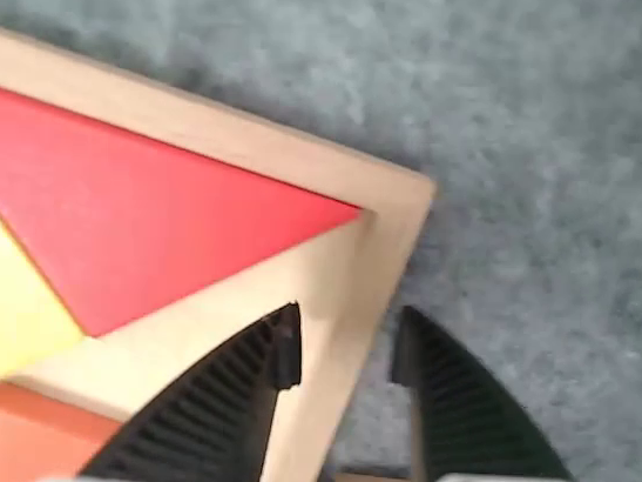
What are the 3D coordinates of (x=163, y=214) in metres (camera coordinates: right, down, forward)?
(-0.035, -0.006, 0.120)

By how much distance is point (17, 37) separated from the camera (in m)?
0.107

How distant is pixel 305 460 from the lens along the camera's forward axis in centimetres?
14.7

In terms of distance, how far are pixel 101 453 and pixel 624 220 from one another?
0.122 m

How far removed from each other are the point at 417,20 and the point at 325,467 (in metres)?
0.123

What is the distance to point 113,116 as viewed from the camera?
0.112 meters

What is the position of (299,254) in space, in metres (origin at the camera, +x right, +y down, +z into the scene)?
(-0.005, 0.003, 0.131)

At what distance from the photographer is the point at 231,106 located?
12.0 centimetres

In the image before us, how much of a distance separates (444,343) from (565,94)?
61 millimetres

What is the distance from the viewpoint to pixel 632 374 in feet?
0.474

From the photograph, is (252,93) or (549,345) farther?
(549,345)

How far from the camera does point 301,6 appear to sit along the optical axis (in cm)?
11.2

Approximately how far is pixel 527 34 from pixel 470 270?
5.6 cm

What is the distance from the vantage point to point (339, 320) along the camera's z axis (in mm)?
131

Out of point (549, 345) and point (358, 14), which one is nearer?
point (358, 14)

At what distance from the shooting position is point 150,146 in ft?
0.375

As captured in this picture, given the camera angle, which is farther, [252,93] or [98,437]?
[98,437]

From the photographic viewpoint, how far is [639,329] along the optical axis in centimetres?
13.9

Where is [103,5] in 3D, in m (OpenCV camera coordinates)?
(-0.046, -0.049, 0.112)

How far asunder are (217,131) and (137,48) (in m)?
0.026

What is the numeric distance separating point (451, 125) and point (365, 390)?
75 millimetres
